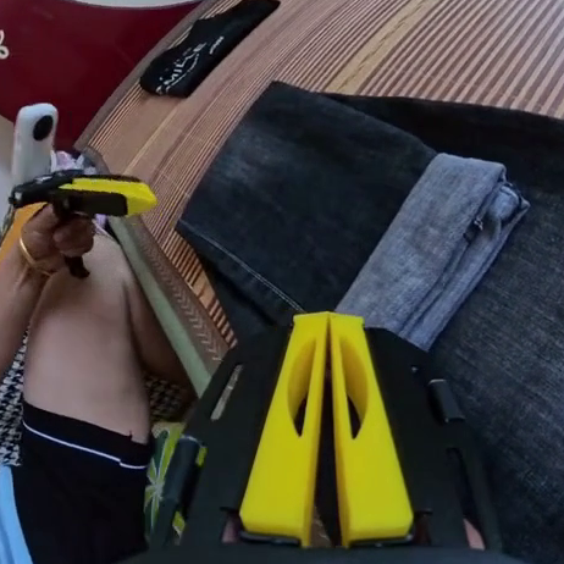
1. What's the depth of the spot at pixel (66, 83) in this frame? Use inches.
46.8 in
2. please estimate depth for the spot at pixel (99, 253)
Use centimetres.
86.2 cm
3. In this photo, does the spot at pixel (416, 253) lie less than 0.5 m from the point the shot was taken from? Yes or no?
yes
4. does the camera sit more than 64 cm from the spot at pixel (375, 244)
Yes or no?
no
